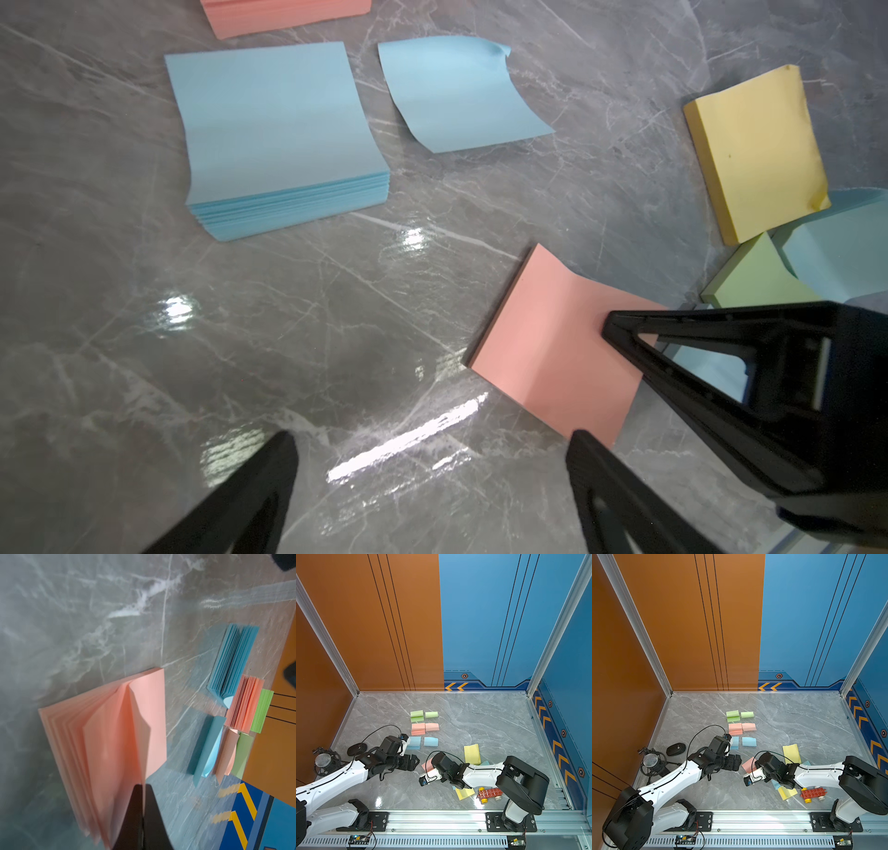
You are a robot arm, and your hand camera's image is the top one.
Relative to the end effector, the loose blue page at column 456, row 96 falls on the right.
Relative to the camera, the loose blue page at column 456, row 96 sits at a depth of seventeen centimetres.
